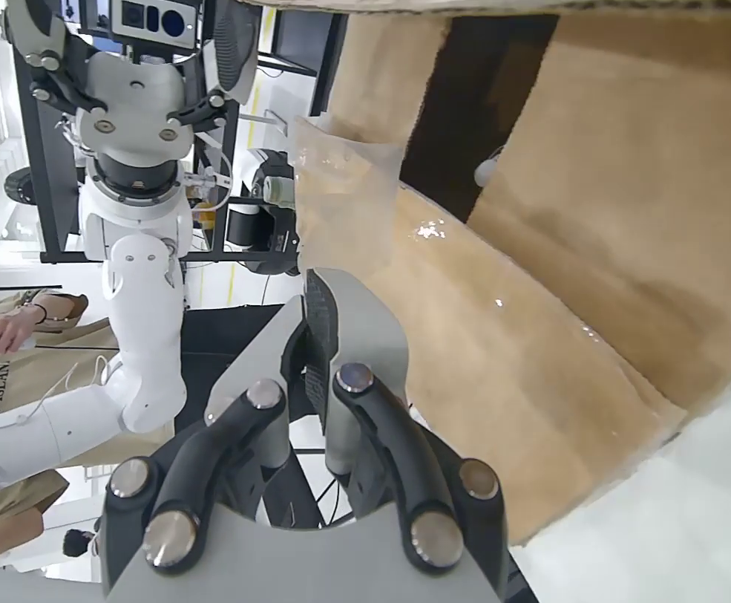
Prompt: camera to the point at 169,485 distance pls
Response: From the viewpoint of this photo, the point at 169,485 is 6 cm away.

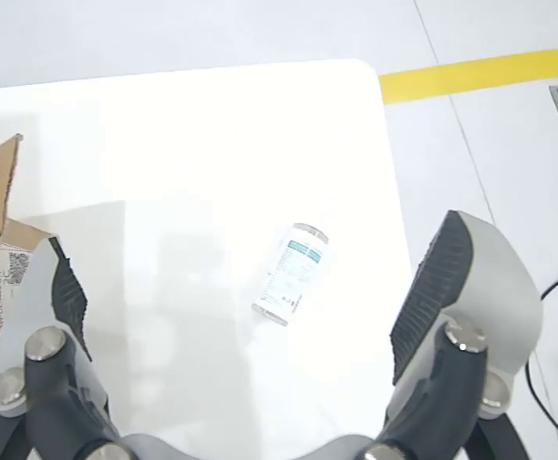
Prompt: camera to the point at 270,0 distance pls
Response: From the viewpoint of this photo, the point at 270,0 is 115 cm away.

